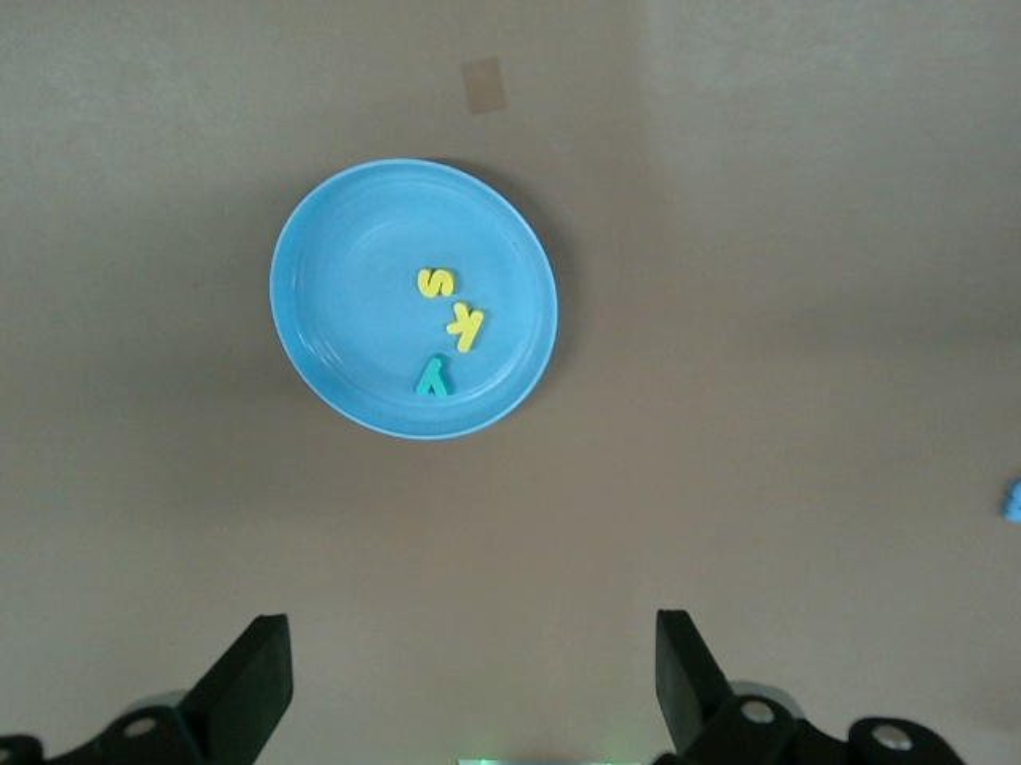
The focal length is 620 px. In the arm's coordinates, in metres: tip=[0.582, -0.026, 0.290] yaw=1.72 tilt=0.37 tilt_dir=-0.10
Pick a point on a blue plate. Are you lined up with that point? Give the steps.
Blue plate: at (362, 335)
Spot straight below the gripper: (538, 299)
Error right in the image ~ -0.129 m
Error up in the image ~ -0.030 m
Image right, in the arm's axes = (cos(yaw), sin(yaw)) = (cos(1.72), sin(1.72)) = (-0.149, 0.989)
Image up, in the arm's axes = (-sin(yaw), cos(yaw)) = (-0.989, -0.149)
Move = error right * image right + error up * image up = -0.129 * (-0.149, 0.989) + (-0.030) * (-0.989, -0.149) = (0.049, -0.123) m
Goal = tip + move = (0.582, -0.026) + (0.049, -0.123) = (0.631, -0.149) m
Length of the move = sqrt(0.049**2 + (-0.123)**2) = 0.132 m
Lined up (within 0.02 m)? 0.132 >= 0.02, so no
